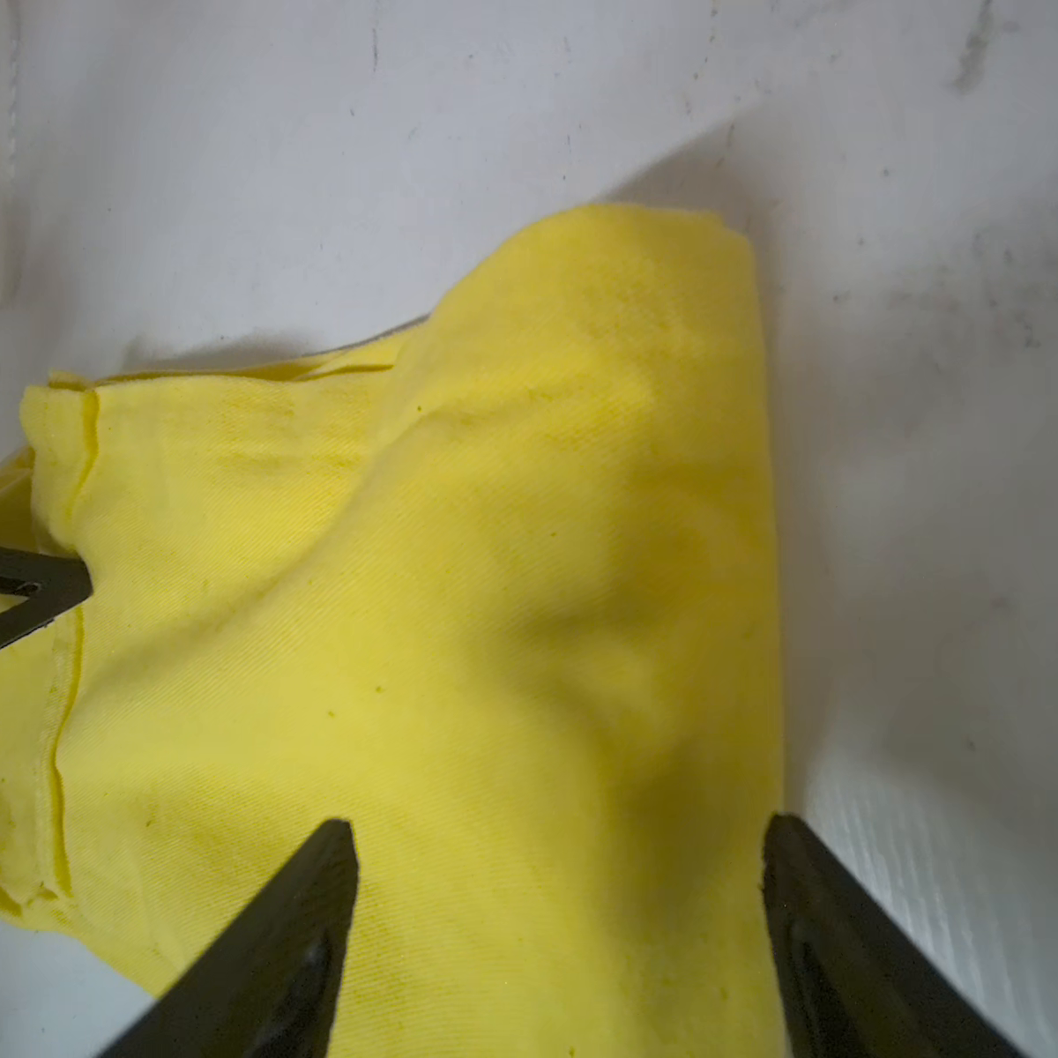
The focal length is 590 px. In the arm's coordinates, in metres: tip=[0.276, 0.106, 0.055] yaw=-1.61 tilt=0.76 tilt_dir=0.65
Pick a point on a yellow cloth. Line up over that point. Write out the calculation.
Yellow cloth: at (428, 619)
Where the gripper would land: (599, 816)
Gap right in the picture ~ -0.039 m
Gap up in the picture ~ 0.032 m
Picture right, in the arm's axes = (cos(yaw), sin(yaw)) = (cos(-1.61), sin(-1.61)) = (-0.039, -0.999)
Picture up, in the arm's axes = (-sin(yaw), cos(yaw)) = (0.999, -0.039)
Move = gap right * picture right + gap up * picture up = -0.039 * (-0.039, -0.999) + 0.032 * (0.999, -0.039) = (0.033, 0.038) m
New position = tip + move = (0.276, 0.106) + (0.033, 0.038) = (0.309, 0.144) m
Distance to move = sqrt(0.033**2 + 0.038**2) = 0.050 m
Lined up before the move (within 0.02 m)? 0.050 >= 0.02, so no
